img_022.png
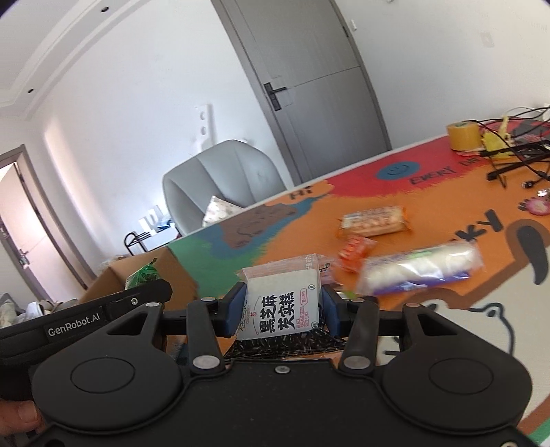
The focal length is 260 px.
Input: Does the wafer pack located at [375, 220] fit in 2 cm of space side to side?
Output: no
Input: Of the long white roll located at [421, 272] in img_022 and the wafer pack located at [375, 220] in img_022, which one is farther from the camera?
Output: It would be the wafer pack.
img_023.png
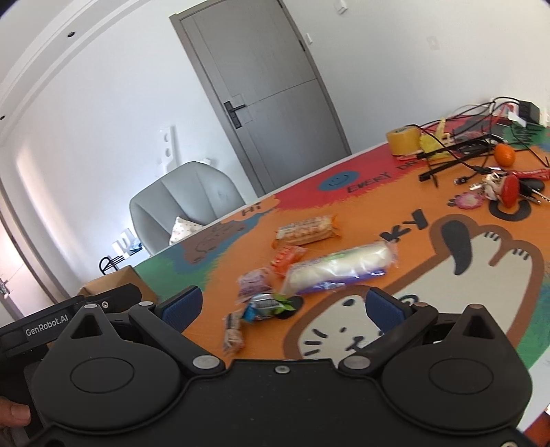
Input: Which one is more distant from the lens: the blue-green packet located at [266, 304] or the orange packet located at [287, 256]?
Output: Probably the orange packet.
